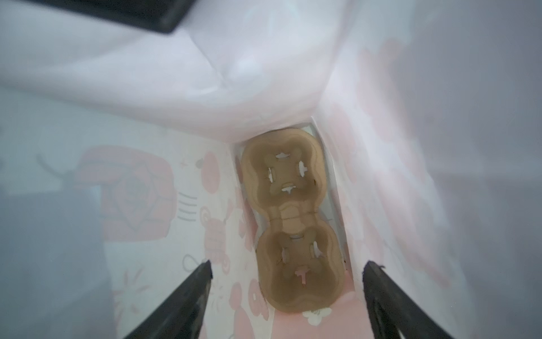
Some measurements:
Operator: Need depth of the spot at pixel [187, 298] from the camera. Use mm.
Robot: Approx. 70 mm.
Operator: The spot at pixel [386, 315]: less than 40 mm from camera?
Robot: No.
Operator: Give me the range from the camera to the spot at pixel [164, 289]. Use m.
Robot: Approx. 0.122 m.
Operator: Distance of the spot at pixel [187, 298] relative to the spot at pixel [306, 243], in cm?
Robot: Approx. 19.7 cm.
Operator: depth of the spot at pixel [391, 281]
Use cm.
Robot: Approx. 7.9 cm.
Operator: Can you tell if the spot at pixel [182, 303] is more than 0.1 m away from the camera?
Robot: No.
